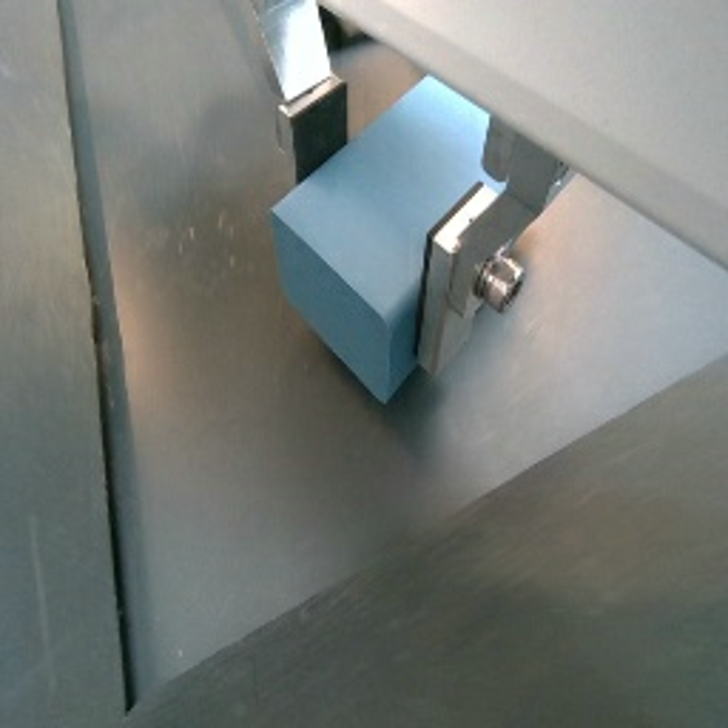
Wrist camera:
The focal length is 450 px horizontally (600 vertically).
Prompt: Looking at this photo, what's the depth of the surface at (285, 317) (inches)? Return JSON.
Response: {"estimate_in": 6.8}

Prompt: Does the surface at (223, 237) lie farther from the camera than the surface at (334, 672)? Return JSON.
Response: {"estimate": true}

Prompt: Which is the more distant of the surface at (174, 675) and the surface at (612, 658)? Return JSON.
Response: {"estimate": "surface at (174, 675)"}

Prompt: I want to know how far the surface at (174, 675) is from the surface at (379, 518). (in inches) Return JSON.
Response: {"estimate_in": 2.6}

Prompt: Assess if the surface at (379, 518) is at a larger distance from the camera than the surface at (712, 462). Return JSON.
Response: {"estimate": true}

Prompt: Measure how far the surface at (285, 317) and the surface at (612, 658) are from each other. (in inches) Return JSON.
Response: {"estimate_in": 5.2}

